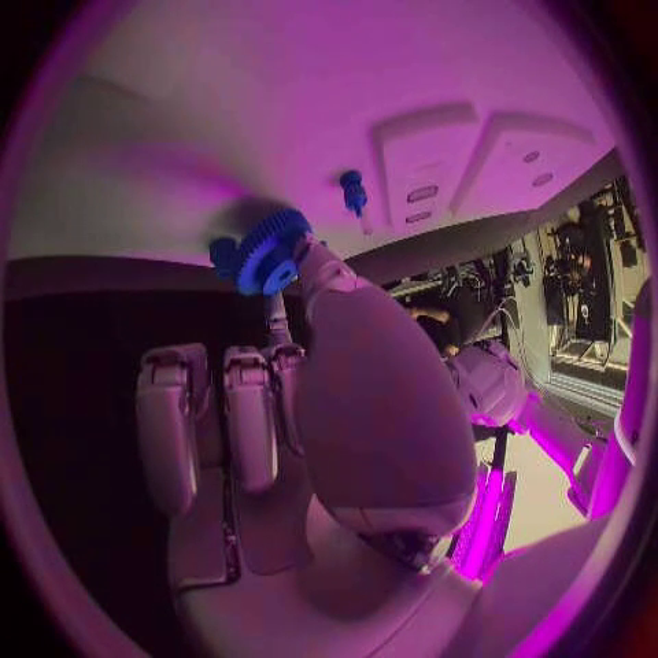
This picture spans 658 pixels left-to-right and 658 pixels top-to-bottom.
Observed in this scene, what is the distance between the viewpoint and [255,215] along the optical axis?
0.377ft

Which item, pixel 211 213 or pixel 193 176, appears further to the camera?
pixel 211 213

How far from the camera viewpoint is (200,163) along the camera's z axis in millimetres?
60

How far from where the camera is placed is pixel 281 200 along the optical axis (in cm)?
10.9

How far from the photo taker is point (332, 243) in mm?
198

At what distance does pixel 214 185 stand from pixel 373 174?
0.094 m

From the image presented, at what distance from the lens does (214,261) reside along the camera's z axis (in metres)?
0.125

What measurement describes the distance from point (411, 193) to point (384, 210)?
3.6 cm

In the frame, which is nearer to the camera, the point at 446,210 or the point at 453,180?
the point at 453,180

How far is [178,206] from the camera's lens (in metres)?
0.077

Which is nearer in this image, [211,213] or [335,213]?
[211,213]

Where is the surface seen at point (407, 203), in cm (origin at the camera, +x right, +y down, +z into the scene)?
(6.7, -7.9, 12.5)

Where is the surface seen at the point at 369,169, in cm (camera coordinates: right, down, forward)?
(2.8, -7.8, 9.6)

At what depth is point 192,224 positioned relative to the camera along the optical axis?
0.315 ft

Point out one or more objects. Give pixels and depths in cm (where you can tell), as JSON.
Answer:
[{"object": "small blue peg", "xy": [354, 189], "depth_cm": 10.1}, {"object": "wheel", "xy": [267, 252]}]

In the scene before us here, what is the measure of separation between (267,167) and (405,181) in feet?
0.275

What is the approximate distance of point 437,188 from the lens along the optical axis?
0.347ft

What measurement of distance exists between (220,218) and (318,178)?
0.220 feet
